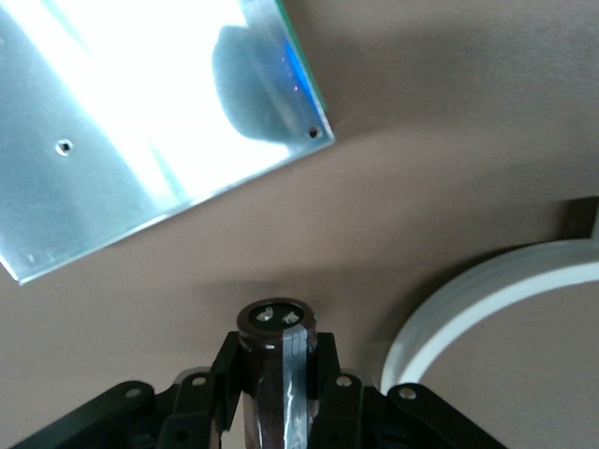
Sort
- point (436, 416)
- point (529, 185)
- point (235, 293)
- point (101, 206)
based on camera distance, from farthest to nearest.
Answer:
point (235, 293) > point (529, 185) > point (101, 206) > point (436, 416)

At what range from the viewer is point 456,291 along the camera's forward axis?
0.154 metres

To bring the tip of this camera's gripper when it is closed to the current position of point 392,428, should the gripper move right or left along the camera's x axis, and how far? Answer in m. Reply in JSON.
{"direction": "right", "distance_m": 0.037}

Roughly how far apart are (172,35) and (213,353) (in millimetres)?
148

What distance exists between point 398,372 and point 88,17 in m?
0.170

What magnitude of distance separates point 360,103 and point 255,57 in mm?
53

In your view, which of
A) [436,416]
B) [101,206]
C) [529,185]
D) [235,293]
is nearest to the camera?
[436,416]

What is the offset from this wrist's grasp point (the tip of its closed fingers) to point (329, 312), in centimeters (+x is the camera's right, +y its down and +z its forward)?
(2.3, -2.2, 1.0)

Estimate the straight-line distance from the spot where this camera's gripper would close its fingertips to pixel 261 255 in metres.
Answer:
0.050

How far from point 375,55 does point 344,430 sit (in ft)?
0.402

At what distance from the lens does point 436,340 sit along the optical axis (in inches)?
5.75

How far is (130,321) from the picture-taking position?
18.5 cm

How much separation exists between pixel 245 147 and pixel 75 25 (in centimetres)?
5.7

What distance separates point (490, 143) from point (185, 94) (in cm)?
11.3

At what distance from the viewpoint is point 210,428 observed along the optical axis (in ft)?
0.289

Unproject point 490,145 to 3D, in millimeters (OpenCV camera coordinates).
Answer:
(74, -32, 141)

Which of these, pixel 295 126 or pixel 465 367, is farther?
pixel 465 367

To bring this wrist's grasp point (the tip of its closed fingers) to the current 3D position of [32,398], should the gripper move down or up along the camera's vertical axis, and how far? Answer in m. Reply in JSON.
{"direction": "down", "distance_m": 0.037}

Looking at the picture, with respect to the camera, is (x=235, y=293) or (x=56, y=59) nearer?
(x=56, y=59)

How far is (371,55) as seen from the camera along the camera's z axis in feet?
0.436

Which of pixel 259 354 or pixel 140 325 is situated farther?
pixel 140 325

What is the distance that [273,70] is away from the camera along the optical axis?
0.332 ft

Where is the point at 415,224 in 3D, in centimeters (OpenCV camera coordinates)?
(4.8, -0.2, 15.5)

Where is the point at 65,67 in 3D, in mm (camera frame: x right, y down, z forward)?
(-69, -47, 105)

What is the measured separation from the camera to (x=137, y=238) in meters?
0.168

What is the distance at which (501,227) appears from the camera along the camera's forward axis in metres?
0.152

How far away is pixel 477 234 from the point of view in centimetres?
15.4
